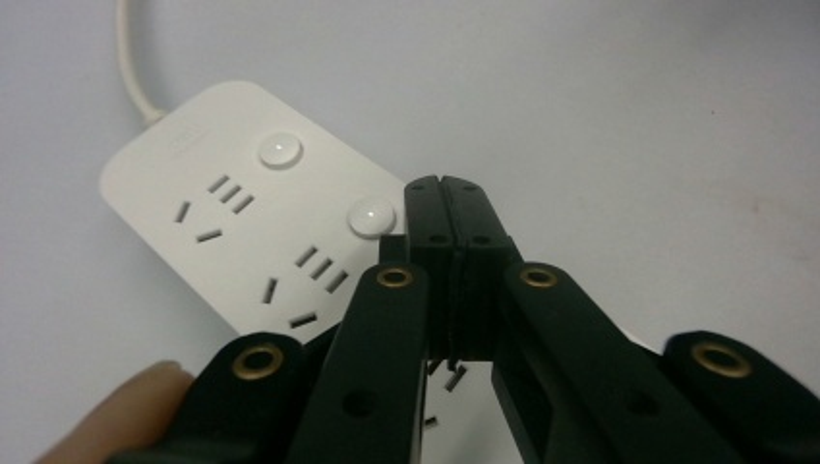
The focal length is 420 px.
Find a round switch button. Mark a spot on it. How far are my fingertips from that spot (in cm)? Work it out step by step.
Where the fingertips would meet: pixel (447, 239), depth: about 11.2 cm
Round switch button: pixel (374, 215), depth: about 13.3 cm
Forward = object depth - fingertip depth = 13.3 - 11.2 = 2.1 cm
Right of the fingertips: about -2.1 cm
Down from the fingertips: about -0.7 cm
Distance = sqrt(forward^2 + right^2 + down^2) = sqrt(2.1^2 + (-2.1)^2 + (-0.7)^2) = 3.1 cm
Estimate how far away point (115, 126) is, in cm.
19.3
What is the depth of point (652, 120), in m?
0.198
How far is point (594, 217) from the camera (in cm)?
17.6
